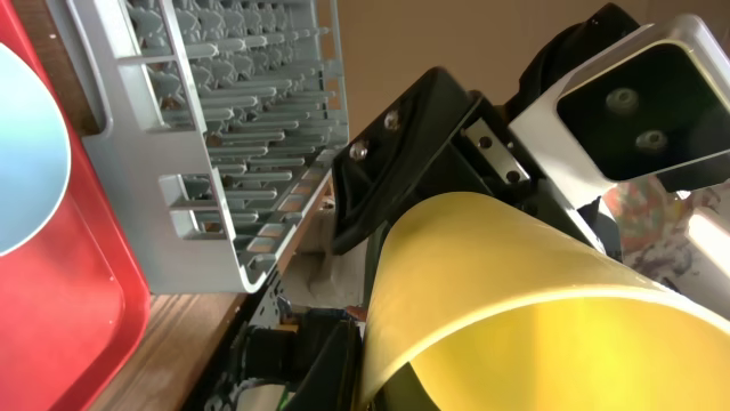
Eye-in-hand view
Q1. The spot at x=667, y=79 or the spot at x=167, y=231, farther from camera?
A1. The spot at x=167, y=231 is the more distant one.

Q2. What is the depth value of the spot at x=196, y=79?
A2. I'd say 40.5 cm.

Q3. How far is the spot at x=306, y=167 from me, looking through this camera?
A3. Approximately 57.5 cm.

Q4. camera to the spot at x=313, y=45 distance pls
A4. Around 66.4 cm.

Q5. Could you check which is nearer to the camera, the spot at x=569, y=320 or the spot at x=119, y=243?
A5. Pretty sure it's the spot at x=569, y=320.

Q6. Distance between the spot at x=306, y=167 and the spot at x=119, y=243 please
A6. It's about 30.9 cm.

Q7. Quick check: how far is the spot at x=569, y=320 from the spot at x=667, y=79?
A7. 8.3 cm

